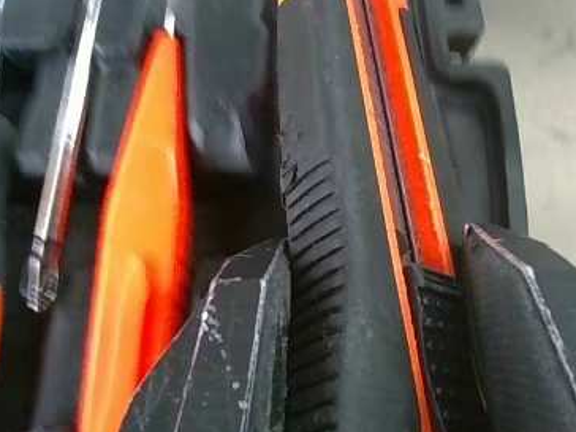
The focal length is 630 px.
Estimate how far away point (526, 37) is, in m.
0.18
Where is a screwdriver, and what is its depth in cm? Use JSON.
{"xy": [144, 239], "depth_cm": 12.0}
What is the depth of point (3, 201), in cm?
13.3
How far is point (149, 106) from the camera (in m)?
0.14
